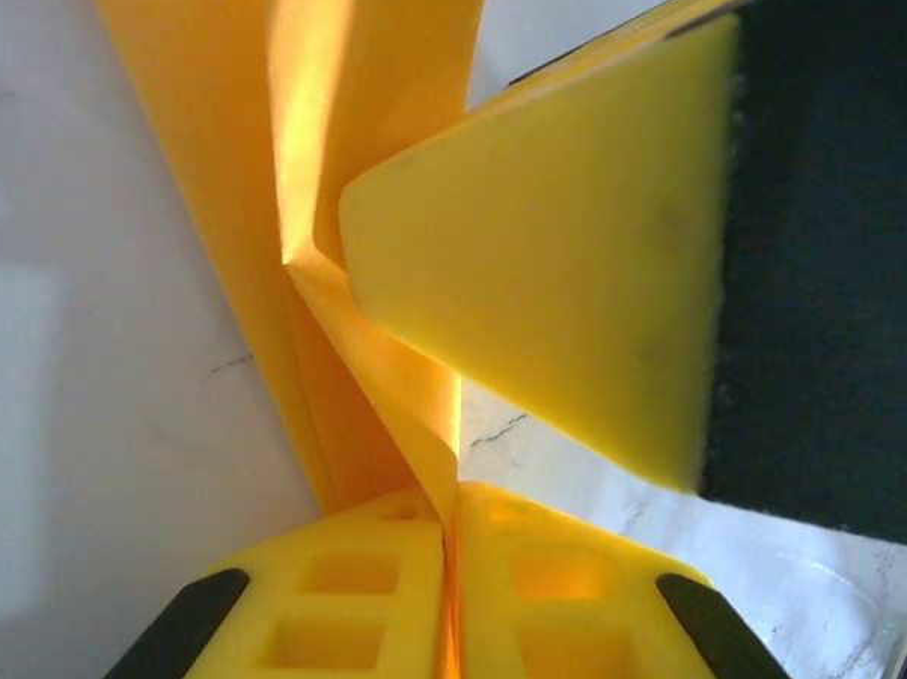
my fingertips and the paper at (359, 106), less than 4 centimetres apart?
No
